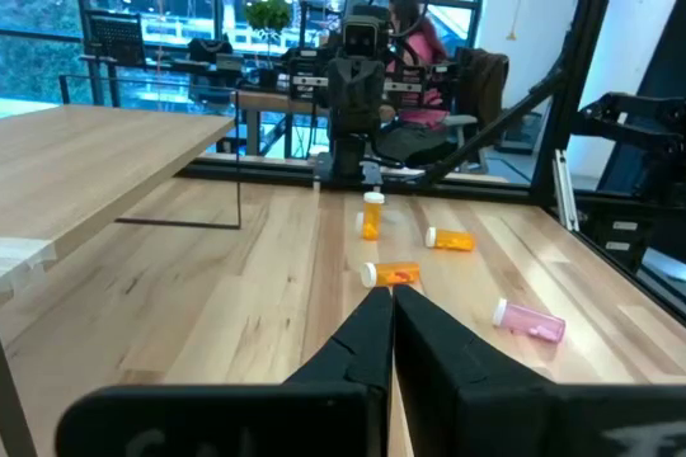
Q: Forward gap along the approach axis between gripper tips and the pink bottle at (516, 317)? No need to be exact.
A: About 25 cm, forward only.
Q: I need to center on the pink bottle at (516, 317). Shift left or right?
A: Confirmed: right.
